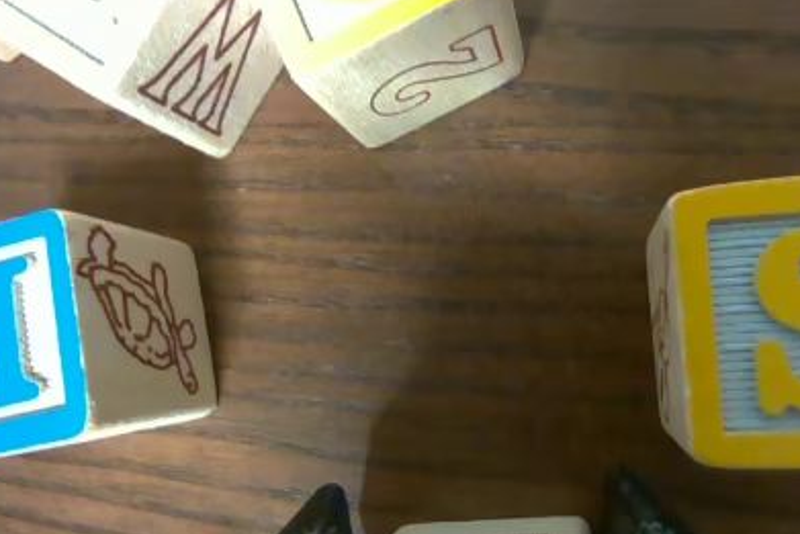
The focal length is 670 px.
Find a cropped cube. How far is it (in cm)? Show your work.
Location: (43, 312)
Opposite edges: (20, 219), (61, 443)
Apparent size = √((61 − 20)² + (443 − 219)²) = 228 px
True size ≈ 3.0 cm
Distance = focal length × true size ÷ apparent size = 670 × 3.0 ÷ 228 = 8.8 cm
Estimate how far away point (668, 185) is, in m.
0.101
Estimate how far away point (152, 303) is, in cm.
9.9
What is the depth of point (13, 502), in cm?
11.7
